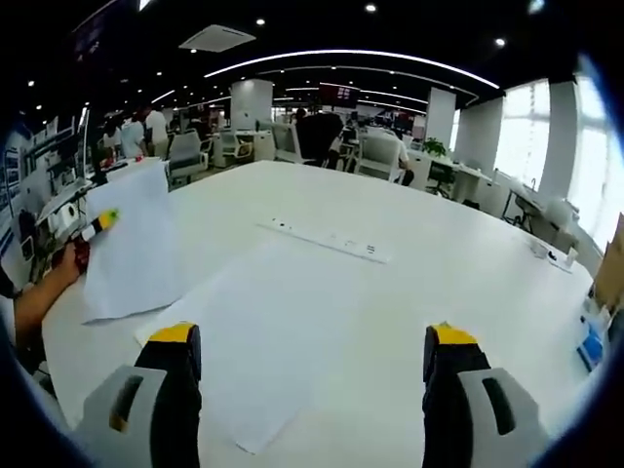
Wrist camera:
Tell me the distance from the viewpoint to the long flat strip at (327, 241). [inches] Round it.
By my estimate, the long flat strip at (327, 241) is 16 inches from the camera.
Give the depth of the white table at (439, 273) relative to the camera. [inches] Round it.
Along the camera's viewing axis, the white table at (439, 273) is 13 inches out.
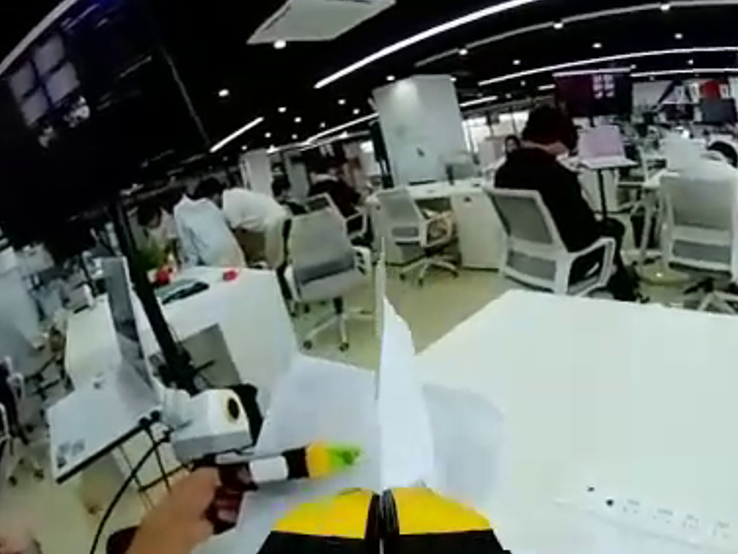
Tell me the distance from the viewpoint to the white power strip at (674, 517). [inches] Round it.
By my estimate, the white power strip at (674, 517) is 12 inches from the camera.
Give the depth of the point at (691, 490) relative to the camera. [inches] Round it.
Along the camera's viewing axis, the point at (691, 490) is 13 inches out.
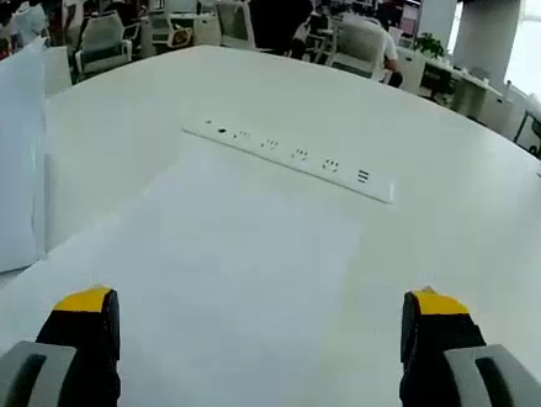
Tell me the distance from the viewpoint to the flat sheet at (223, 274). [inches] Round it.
By my estimate, the flat sheet at (223, 274) is 8 inches from the camera.
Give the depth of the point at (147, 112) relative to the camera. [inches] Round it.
Along the camera's viewing axis, the point at (147, 112) is 15 inches out.
